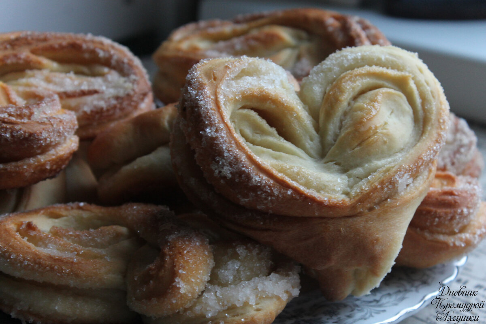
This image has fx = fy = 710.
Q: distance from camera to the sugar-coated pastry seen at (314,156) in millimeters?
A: 231 millimetres
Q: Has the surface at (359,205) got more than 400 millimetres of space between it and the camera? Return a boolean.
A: false
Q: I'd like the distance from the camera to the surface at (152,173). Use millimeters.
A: 263 millimetres
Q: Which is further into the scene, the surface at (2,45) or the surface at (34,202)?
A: the surface at (2,45)
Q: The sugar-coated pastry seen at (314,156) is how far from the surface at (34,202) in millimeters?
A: 104 millimetres
